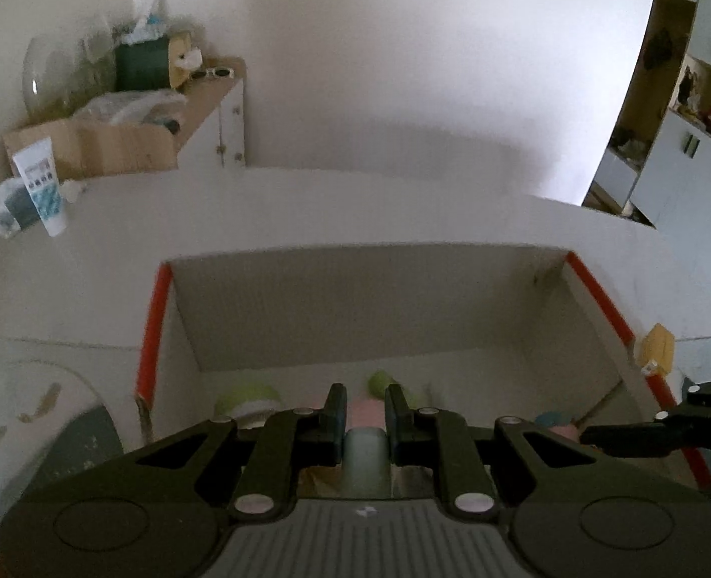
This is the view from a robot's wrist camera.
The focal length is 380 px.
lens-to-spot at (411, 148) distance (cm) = 114
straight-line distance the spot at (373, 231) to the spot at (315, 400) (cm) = 22
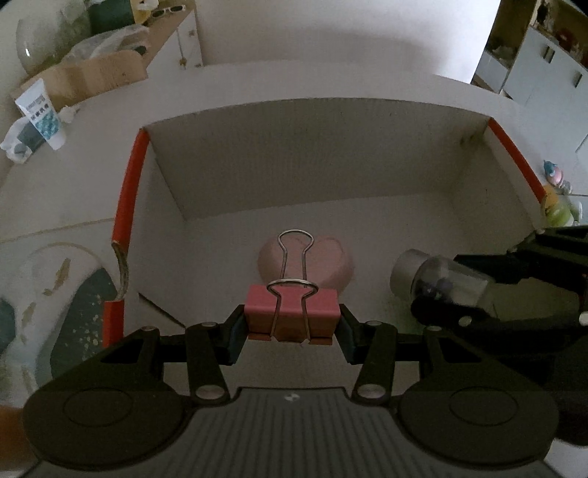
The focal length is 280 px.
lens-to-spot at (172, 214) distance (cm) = 20
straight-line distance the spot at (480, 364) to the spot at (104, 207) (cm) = 33
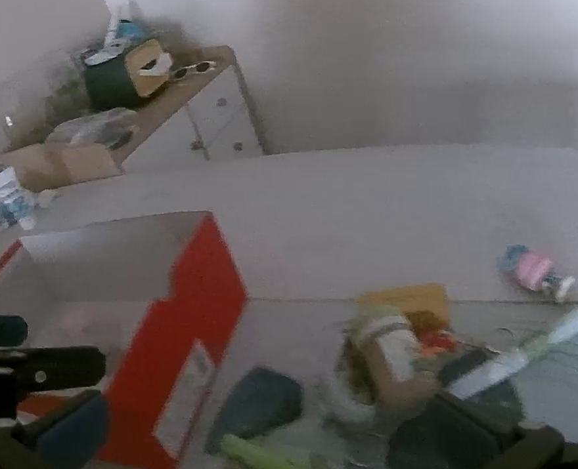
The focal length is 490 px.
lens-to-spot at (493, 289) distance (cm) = 41
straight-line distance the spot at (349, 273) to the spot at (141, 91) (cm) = 84
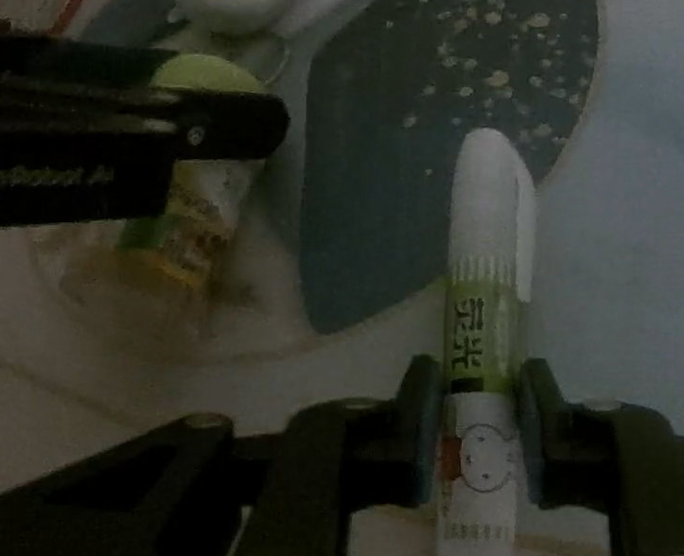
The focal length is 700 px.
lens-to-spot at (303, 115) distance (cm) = 24
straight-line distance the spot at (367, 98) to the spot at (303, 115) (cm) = 2
